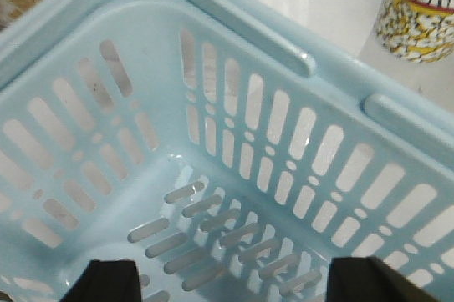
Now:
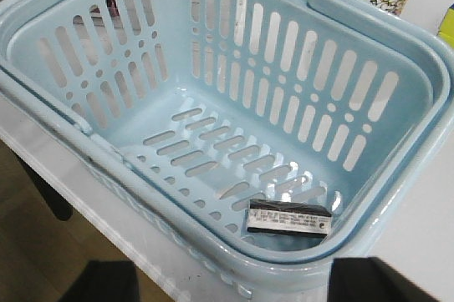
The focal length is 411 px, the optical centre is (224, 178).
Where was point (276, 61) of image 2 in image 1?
[306, 160]
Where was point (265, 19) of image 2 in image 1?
[292, 112]
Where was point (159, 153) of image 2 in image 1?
[148, 253]
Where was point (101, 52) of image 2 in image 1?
[57, 150]
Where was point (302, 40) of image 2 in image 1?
[348, 151]
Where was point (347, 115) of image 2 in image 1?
[408, 246]
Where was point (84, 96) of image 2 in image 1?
[39, 207]
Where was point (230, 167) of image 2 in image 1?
[241, 274]
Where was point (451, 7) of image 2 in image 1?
out of view
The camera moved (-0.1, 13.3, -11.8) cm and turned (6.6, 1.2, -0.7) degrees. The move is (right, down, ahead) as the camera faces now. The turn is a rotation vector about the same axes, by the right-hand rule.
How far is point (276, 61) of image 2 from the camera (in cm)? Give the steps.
Same point in image 1: (306, 160)
Lens distortion: small
Corrected for the turn = (306, 160) rotated by (-6.6, -1.2, 0.7) degrees = (297, 208)
Shift in y = 208 - 61 = 147 px
Pixels from centre = 208 - 178 = 30 px
Depth = (focal length × move down - pixels from centre × move ahead) / shift = (411 × 13.3 - 30 × (-11.8)) / 147 = (5466.3 - (-354)) / 147 = 5820.3 / 147 = 39.6 cm
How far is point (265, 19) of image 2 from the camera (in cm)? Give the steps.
Same point in image 1: (292, 112)
Lens distortion: small
Corrected for the turn = (292, 112) rotated by (-6.6, -1.2, 0.7) degrees = (283, 161)
Shift in y = 161 - 19 = 142 px
Pixels from centre = 161 - 178 = -17 px
Depth = (focal length × move down - pixels from centre × move ahead) / shift = (411 × 13.3 - (-17) × (-11.8)) / 142 = (5466.3 - 200.6) / 142 = 5265.7 / 142 = 37.1 cm
